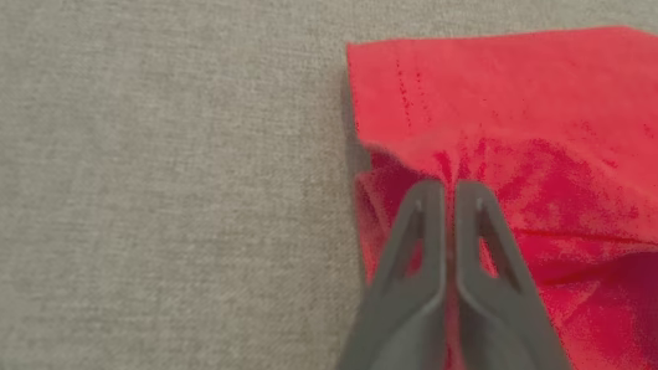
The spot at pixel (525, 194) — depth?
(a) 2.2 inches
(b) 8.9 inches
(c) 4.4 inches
c
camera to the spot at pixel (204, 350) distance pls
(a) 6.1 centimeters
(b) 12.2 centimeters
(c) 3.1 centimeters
b
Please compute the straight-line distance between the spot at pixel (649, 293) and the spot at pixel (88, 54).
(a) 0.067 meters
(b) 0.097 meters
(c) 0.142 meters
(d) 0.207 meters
c
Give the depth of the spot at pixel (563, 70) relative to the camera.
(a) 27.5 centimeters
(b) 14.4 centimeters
b
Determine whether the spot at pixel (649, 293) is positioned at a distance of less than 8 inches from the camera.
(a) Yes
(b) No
a
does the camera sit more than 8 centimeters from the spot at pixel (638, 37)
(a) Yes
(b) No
a
